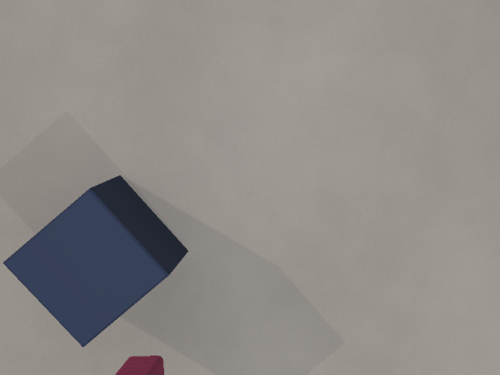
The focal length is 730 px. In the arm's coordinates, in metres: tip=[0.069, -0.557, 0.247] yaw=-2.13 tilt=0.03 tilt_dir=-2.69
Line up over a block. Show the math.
Block: at (97, 258)
Where the gripper would land: (331, 235)
Gap right in the picture ≈ -0.086 m
Gap up in the picture ≈ 0.002 m
Picture right, in the arm's axes = (cos(yaw), sin(yaw)) = (cos(-2.13), sin(-2.13)) = (-0.531, -0.848)
Picture up, in the arm's axes = (-sin(yaw), cos(yaw)) = (0.848, -0.531)
Move = gap right × picture right + gap up × picture up = -0.086 × (-0.531, -0.848) + 0.002 × (0.848, -0.531) = (0.047, 0.072) m
Target = tip + move = (0.069, -0.557) + (0.047, 0.072) = (0.116, -0.485) m
Distance to move = √(0.047² + 0.072²) = 0.086 m
Lined up already (within 0.02 m)? 0.086 ≥ 0.02, so no
